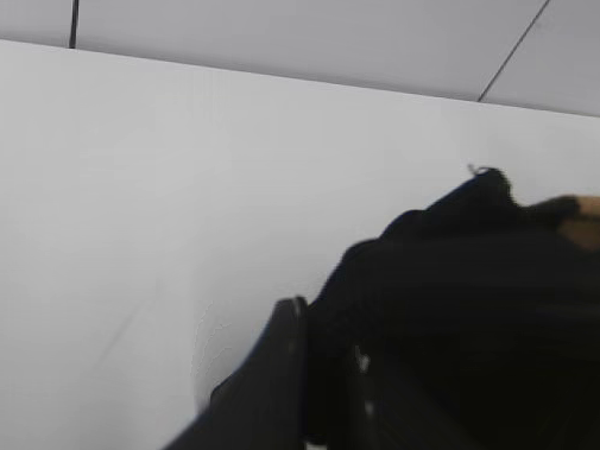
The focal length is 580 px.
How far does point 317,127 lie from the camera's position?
1.672 ft

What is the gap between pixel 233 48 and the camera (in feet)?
1.67

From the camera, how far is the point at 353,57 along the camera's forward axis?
0.54 meters

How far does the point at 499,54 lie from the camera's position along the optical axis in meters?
0.56

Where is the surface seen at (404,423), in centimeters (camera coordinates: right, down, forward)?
(1.3, 2.5, 7.7)

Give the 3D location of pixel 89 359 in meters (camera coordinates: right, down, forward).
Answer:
(-0.112, 0.071, 0.321)

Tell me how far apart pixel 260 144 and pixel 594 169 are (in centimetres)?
36.5

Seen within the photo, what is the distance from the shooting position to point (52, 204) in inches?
14.79

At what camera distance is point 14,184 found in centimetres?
37.6

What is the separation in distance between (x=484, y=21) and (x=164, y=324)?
395 mm

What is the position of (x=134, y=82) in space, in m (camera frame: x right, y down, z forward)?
(-0.134, -0.116, 0.473)

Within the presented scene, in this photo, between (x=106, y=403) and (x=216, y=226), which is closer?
(x=106, y=403)

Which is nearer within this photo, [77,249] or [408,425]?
[408,425]

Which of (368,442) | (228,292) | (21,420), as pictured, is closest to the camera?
(368,442)

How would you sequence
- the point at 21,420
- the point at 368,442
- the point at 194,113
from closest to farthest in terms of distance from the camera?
the point at 368,442
the point at 21,420
the point at 194,113

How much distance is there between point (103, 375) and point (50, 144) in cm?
17.6

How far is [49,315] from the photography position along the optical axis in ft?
1.08

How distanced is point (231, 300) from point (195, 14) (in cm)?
24.9

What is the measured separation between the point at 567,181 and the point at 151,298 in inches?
16.77

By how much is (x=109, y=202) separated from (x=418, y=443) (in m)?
0.35

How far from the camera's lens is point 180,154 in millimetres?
437

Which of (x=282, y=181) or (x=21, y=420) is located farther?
(x=282, y=181)

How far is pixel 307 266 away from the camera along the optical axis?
0.41 meters
